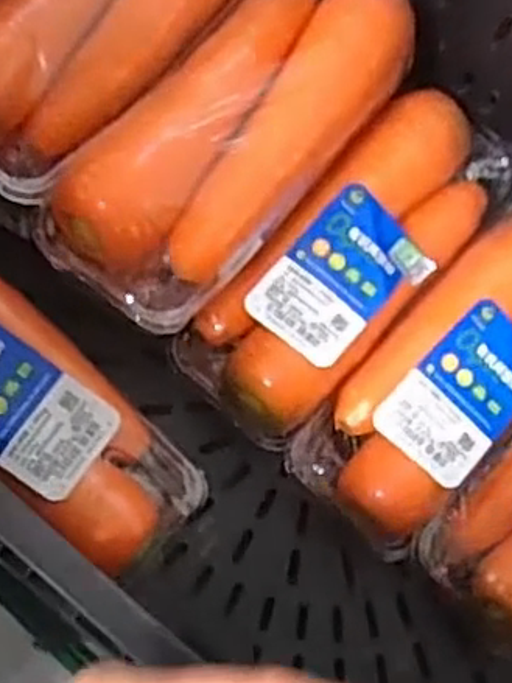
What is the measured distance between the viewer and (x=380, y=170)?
1.929 ft

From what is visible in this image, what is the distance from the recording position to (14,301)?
523 millimetres

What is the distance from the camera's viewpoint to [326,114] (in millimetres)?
531

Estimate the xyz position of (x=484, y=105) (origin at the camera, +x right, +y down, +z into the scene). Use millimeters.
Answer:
(134, -137, 615)

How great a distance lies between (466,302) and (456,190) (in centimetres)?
7.7

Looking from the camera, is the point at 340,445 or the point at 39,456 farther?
the point at 340,445

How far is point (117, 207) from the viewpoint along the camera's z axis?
0.481m

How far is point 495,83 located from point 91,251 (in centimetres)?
26.2

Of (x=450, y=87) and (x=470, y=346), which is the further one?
(x=450, y=87)

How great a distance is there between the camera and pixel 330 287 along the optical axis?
0.558 meters

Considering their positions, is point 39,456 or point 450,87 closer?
point 39,456

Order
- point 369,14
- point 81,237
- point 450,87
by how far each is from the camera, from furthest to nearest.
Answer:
point 450,87 > point 369,14 > point 81,237

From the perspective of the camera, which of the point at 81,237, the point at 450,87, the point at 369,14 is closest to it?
the point at 81,237

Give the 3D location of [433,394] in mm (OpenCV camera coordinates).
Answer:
(98, 30, 550)

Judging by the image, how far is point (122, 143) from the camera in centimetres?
48.5

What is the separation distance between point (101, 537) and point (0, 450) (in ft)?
0.228

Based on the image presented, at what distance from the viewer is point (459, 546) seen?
1.815 ft

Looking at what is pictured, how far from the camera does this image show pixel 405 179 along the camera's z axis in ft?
1.940

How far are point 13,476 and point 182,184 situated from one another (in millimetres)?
171

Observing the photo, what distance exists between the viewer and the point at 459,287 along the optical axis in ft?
1.904

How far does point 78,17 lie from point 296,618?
0.343m

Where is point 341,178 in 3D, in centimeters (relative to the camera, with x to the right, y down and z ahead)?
(4.8, -9.2, 58.0)

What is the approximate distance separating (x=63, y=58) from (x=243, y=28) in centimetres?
9.9
